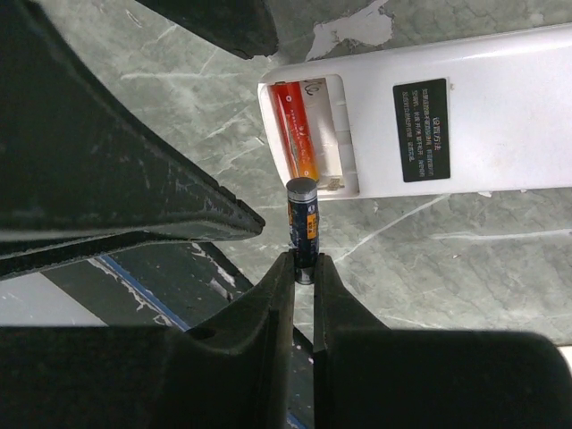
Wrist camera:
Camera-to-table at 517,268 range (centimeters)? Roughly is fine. approximately 17 centimeters
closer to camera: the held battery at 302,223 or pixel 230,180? the held battery at 302,223
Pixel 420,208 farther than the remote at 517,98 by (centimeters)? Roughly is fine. approximately 5 centimeters
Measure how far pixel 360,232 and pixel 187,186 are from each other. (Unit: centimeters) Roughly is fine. approximately 13 centimeters
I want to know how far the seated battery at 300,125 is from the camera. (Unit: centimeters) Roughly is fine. approximately 15 centimeters
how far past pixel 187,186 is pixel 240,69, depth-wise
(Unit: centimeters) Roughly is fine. approximately 8 centimeters
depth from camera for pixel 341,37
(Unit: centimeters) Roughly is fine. approximately 14 centimeters
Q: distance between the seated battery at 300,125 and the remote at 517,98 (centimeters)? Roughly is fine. approximately 7 centimeters
